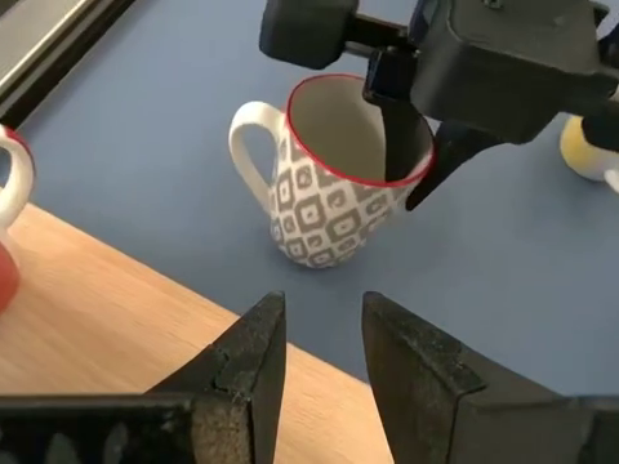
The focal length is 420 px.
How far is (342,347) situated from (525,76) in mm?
212

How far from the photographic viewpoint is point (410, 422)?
7.6cm

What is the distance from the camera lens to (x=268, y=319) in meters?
0.09

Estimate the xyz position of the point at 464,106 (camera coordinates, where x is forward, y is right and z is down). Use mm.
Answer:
(149, 54, -44)

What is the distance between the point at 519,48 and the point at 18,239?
0.920ft

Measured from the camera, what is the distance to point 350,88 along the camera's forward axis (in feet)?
0.73

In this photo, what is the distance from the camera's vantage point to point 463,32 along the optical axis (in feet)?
0.44

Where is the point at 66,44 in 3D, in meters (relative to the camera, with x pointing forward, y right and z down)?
(0.334, -0.202, -0.156)

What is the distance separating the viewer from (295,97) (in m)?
0.21

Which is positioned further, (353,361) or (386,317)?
(353,361)

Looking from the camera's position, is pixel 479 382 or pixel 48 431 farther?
pixel 479 382

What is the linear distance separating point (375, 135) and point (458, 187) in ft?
0.48

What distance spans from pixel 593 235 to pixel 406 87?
0.25m

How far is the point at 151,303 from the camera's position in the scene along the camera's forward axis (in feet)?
0.81

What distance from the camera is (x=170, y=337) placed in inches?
9.51

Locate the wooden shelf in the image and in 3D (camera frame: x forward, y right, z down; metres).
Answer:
(129, 337), at (0.241, -0.107, 0.062)

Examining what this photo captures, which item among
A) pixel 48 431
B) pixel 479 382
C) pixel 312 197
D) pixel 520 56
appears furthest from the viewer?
pixel 312 197

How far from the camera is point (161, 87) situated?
13.79 inches
